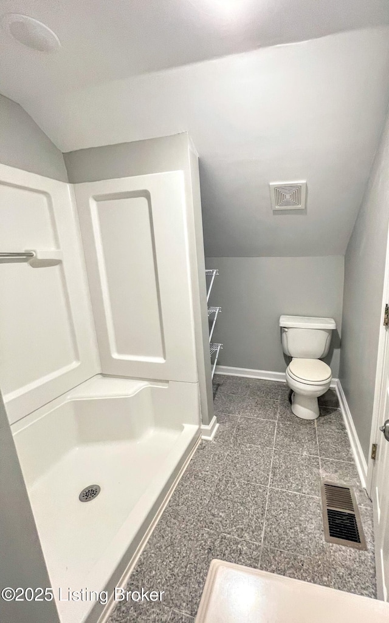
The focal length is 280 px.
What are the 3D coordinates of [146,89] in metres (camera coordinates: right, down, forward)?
(-0.24, -1.09, 1.39)

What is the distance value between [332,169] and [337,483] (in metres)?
1.87

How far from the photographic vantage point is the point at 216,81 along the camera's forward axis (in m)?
1.33

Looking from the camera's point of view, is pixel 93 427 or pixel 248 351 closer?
pixel 93 427

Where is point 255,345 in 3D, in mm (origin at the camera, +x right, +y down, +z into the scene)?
(624, 348, 2906)

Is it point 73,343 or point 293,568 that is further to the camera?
point 73,343

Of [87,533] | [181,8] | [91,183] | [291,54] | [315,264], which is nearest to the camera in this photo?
[181,8]

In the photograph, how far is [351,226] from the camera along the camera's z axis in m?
2.14

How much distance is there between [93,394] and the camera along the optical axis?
78.1 inches

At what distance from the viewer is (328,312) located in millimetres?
2592

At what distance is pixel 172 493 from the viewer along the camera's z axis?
1640 mm

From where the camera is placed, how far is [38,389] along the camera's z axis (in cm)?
175

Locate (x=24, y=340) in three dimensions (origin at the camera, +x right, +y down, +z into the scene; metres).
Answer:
(-1.00, 0.17, 1.67)

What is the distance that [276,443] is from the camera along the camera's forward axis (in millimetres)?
2016

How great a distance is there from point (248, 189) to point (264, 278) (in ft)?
3.17

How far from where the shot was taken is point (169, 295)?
1.88m

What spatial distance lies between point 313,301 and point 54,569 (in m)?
2.51

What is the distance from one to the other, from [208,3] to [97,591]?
2.17m

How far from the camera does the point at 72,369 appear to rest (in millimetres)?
2000

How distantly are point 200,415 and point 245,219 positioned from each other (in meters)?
1.53

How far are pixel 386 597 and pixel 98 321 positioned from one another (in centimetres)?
202

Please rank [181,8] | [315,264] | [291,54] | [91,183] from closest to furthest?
[181,8]
[291,54]
[91,183]
[315,264]

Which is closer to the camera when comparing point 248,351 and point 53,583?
point 53,583
